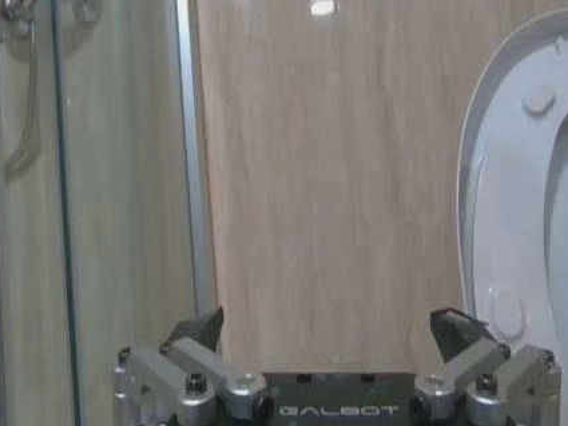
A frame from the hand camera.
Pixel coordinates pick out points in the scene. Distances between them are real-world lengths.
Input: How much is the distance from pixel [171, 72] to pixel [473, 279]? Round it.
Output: roughly 60 centimetres
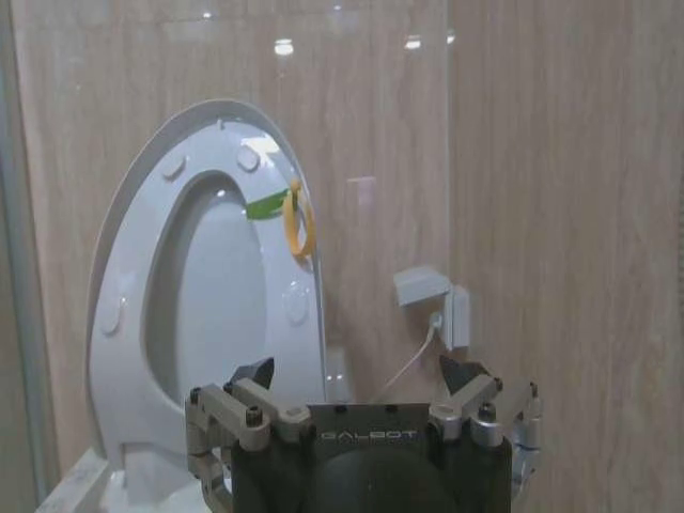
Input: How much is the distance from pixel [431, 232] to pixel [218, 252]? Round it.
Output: roughly 50 centimetres
